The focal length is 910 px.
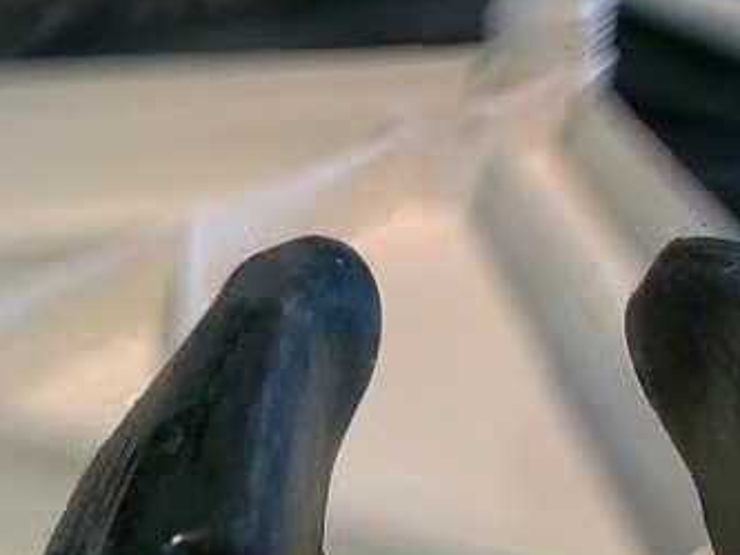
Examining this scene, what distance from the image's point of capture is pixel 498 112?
345 mm

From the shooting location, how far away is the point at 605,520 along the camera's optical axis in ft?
0.639

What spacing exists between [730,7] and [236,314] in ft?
1.505

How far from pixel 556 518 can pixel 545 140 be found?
0.185m

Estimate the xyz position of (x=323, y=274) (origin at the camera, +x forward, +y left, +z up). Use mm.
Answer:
(89, 4, 0)

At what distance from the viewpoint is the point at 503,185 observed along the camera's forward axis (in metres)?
0.309

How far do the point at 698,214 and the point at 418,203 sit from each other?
9.5 centimetres

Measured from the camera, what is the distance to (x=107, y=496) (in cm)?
6.4

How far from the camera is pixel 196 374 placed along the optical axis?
2.76 inches

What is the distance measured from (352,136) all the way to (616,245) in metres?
0.115

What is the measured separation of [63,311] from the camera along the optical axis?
0.259m

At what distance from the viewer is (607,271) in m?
0.270

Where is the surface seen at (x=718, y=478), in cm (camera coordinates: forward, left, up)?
(8.1, -3.2, -1.8)

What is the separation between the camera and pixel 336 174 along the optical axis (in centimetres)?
31.1

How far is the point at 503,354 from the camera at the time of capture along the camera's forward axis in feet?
0.823

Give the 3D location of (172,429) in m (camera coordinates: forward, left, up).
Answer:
(0.065, 0.014, -0.011)
